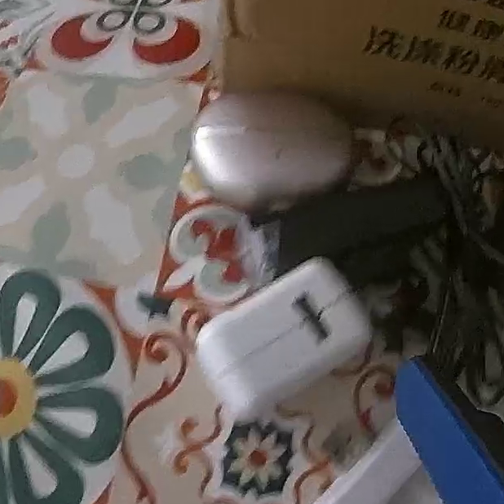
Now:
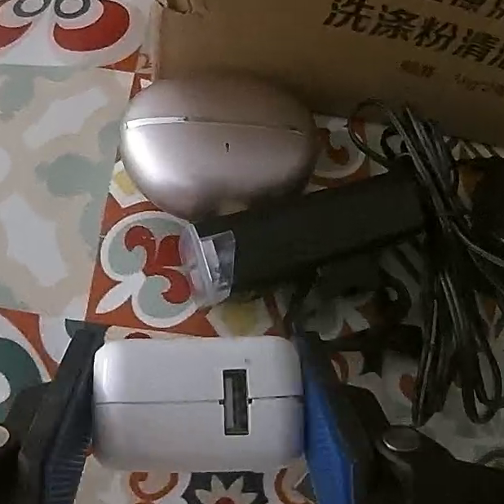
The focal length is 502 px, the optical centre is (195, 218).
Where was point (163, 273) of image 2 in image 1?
[221, 258]
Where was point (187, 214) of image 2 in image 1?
[244, 209]
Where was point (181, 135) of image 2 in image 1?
[241, 144]
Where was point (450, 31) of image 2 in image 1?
[473, 57]
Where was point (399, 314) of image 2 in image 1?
[418, 300]
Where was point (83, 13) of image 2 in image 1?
[159, 30]
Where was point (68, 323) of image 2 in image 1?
[141, 295]
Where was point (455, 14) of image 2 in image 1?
[476, 43]
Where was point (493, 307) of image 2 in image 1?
out of view
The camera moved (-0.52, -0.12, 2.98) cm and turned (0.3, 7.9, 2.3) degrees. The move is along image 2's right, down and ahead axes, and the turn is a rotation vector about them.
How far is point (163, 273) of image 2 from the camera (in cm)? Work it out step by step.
In image 1: (221, 258)
Lens distortion: small
With the camera's turn undone = (221, 258) rotated by (-0.3, -7.9, -2.3) degrees = (153, 261)
Disparity in y = 261 − 273 = -12 px
Pixels from centre = 261 − 218 = 43 px
Depth = (focal length × move down − pixels from centre × move ahead) ÷ disparity = (502 × (-0.12) − 43 × 2.98) ÷ (-12) = (-60.24 − 128.14) ÷ (-12) = -188.38 ÷ (-12) = 15.7 cm
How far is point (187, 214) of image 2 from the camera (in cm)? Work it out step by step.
In image 1: (244, 209)
Lens distortion: small
With the camera's turn undone = (244, 209) rotated by (-0.3, -7.9, -2.3) degrees = (174, 211)
Disparity in x = 174 − 187 = -13 px
Pixels from centre = 174 − 195 = -21 px
Depth = (focal length × move right − pixels from centre × move ahead) ÷ disparity = (502 × (-0.52) − (-21) × 2.98) ÷ (-13) = (-261.04 − (-62.58)) ÷ (-13) = -198.46 ÷ (-13) = 15.3 cm
